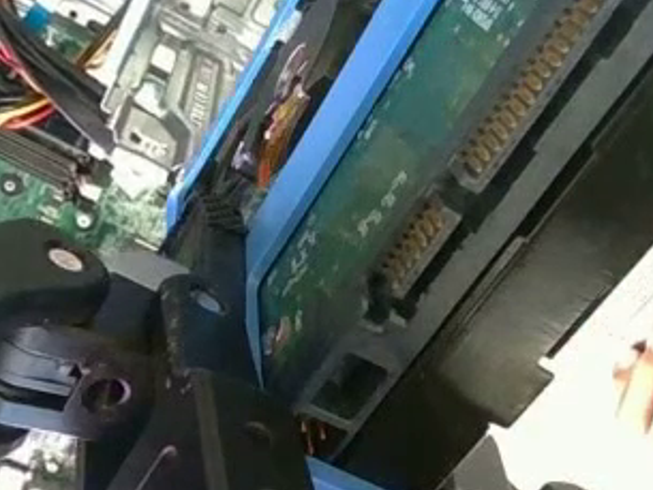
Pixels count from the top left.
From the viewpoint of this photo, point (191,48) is 38.8 centimeters away.
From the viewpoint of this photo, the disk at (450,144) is 10.4 centimeters away.
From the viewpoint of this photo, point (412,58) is 12.6 centimeters away.
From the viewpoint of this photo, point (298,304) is 12.2 centimeters away.
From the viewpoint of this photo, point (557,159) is 9.8 centimeters away.
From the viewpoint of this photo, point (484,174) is 10.2 centimeters away.
